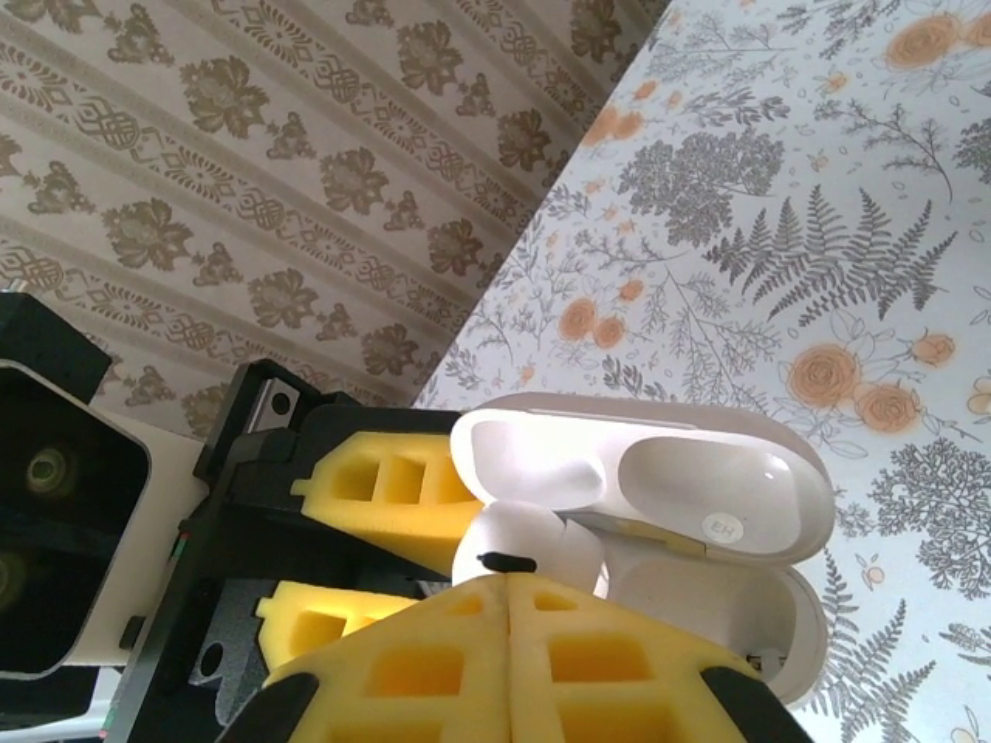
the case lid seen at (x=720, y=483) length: 5.8 cm
